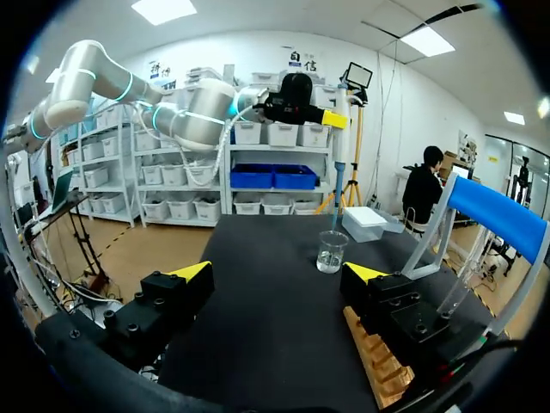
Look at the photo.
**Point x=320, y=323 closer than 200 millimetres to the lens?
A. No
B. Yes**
A

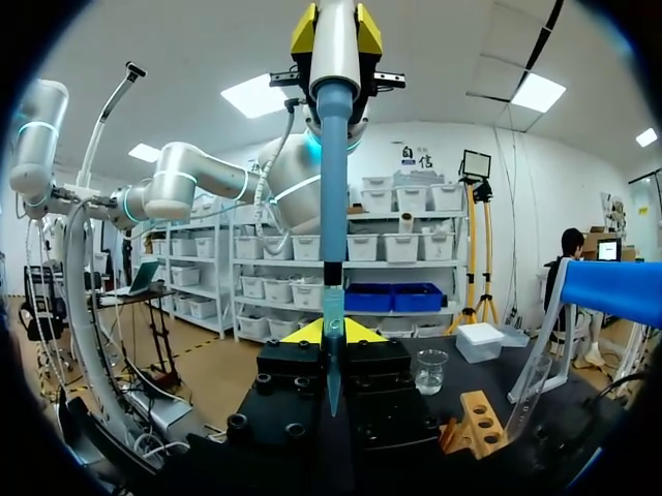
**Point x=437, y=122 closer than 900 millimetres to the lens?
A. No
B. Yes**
A

